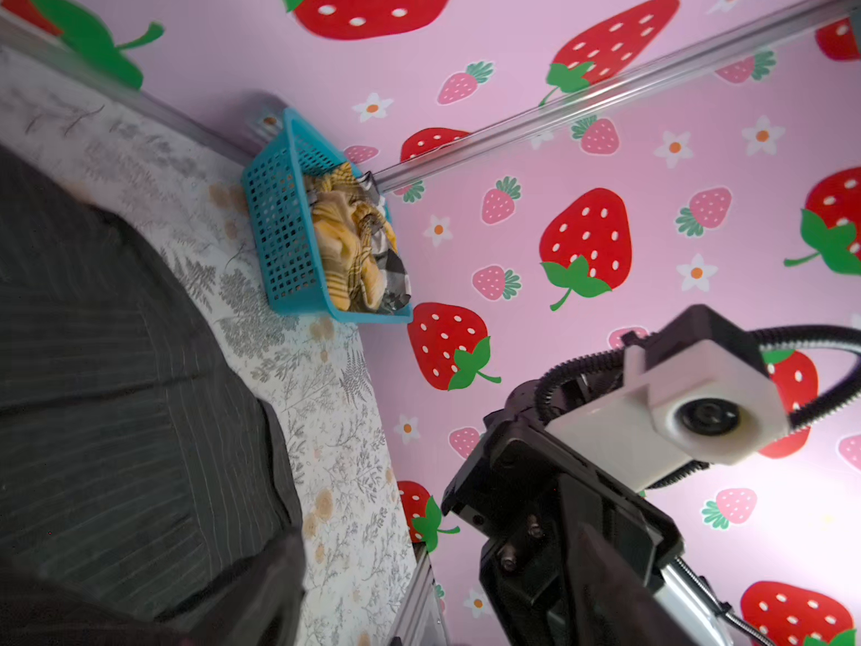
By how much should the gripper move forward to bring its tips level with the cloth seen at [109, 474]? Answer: 14.8cm
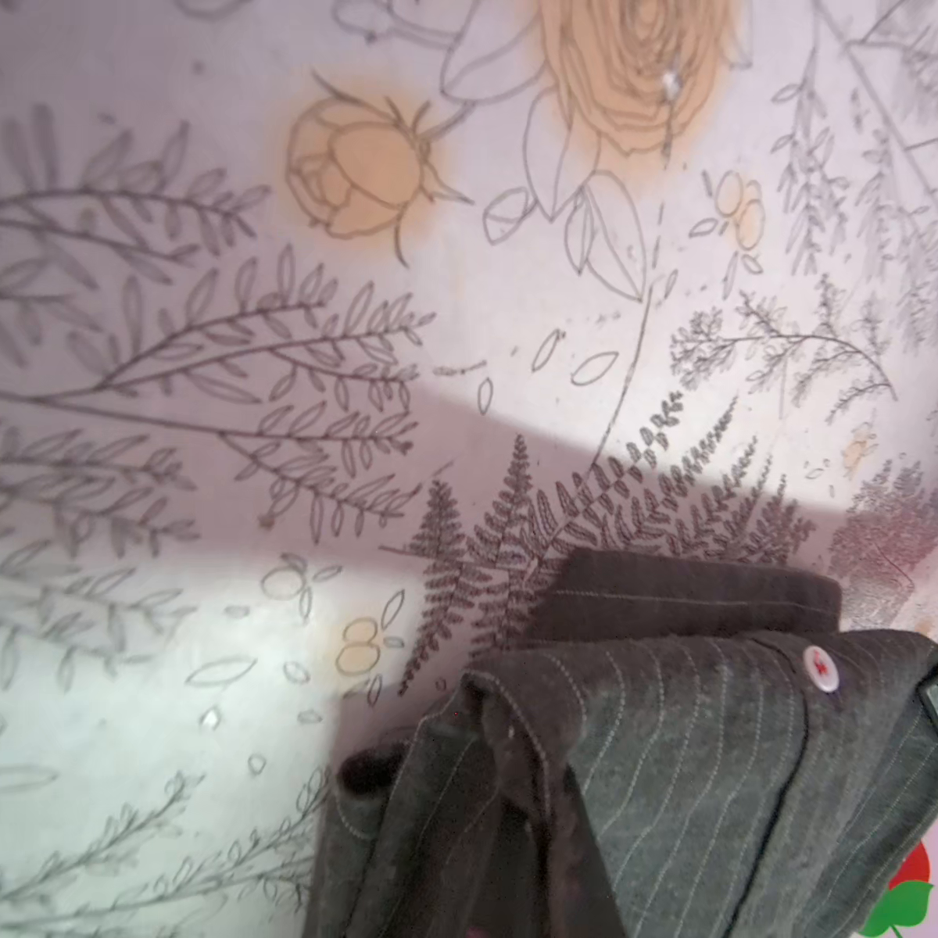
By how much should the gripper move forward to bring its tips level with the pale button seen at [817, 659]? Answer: 5.2cm
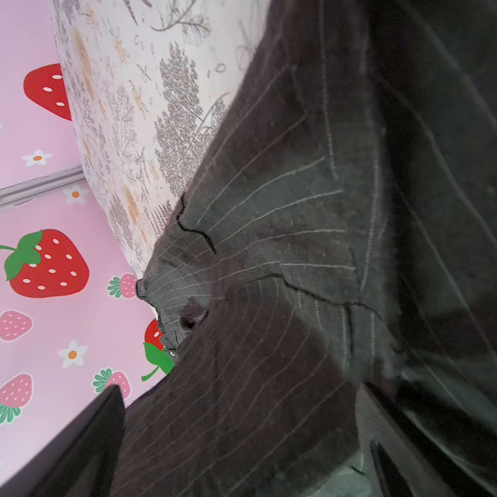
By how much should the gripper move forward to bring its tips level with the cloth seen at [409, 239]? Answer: 0.8cm
